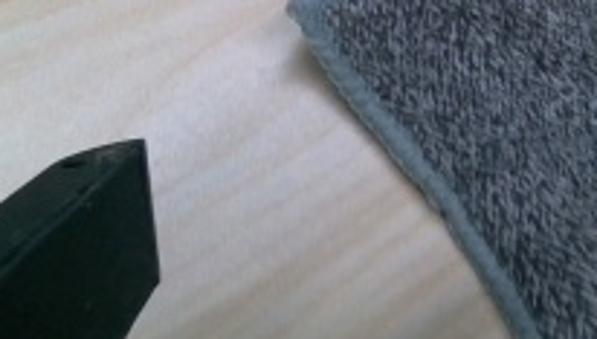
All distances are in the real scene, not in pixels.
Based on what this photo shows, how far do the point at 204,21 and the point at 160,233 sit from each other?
0.051 m

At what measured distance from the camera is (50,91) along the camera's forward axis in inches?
5.73

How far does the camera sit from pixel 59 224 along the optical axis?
0.074 meters

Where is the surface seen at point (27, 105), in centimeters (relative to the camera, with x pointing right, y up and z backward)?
(-5.7, 1.4, -14.4)

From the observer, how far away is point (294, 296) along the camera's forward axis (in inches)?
5.13

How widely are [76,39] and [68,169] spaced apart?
0.074 metres

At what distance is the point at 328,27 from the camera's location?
0.145m

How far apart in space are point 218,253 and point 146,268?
0.039 metres

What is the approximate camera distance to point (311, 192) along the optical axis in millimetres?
138

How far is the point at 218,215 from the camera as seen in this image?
0.447ft

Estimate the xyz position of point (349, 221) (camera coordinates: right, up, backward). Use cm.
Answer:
(1.1, -1.1, -13.6)

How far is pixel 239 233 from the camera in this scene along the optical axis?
13.5 cm

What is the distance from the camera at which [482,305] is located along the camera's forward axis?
0.130 meters

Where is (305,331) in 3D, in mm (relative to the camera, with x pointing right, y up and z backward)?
(2, -32, -128)

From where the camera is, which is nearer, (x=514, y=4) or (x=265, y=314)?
(x=265, y=314)

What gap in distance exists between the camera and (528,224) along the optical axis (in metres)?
0.134

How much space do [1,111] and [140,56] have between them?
0.031 metres

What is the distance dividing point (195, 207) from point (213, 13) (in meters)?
0.048

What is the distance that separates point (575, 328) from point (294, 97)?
3.13 inches

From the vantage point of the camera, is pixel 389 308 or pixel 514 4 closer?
pixel 389 308
